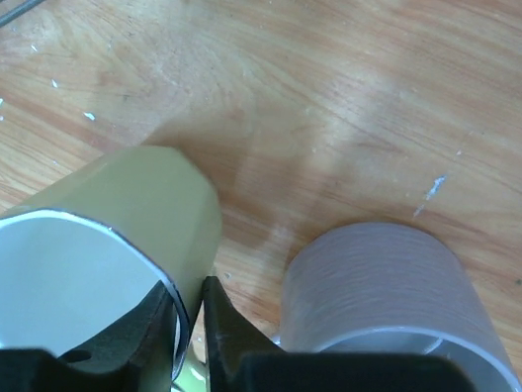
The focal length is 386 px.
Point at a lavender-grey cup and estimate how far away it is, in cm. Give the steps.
Position in the image: (388, 287)
Endpoints: (292, 260), (513, 370)
Apparent size = √((513 − 292)² + (370 − 260)²) = 247 px
Actual size ≈ 10.8 cm
Depth = focal length × actual size / apparent size = 386 × 10.8 / 247 = 16.9 cm
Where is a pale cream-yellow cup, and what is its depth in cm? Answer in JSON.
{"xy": [125, 213], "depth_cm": 12.5}
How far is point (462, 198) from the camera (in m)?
0.19
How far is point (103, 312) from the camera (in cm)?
17.8
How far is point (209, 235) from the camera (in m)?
0.18
